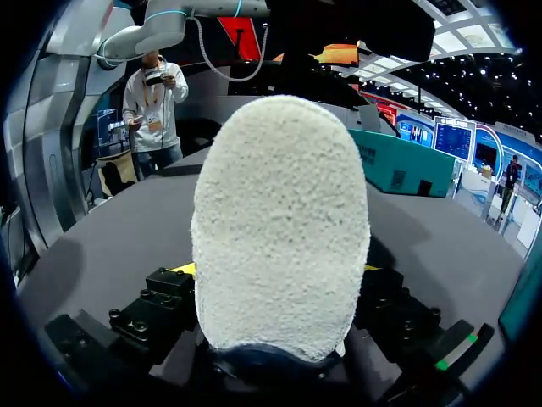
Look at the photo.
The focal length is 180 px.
**From the viewpoint of this shot, is the surface at x=199, y=141 under 400 centimetres away?**
Yes

**Measure how far the surface at x=137, y=220 and the surface at x=397, y=214 are from each other.**
Approx. 44.6 centimetres

**How far away from the viewer does the surface at x=373, y=69 sit?**
Approx. 471.4 centimetres

**camera to the surface at x=397, y=214 longer than camera to the surface at x=383, y=130?**
No

**How much distance separates the camera from the surface at x=377, y=176?**
Approx. 41.9 centimetres

**Of the surface at x=137, y=220 and the surface at x=313, y=143, which is a longer way from the camera?**
The surface at x=137, y=220

**How far apart are the surface at x=373, y=69 and the surface at x=199, y=141 in real space, point to point?**
Approx. 663.0 centimetres

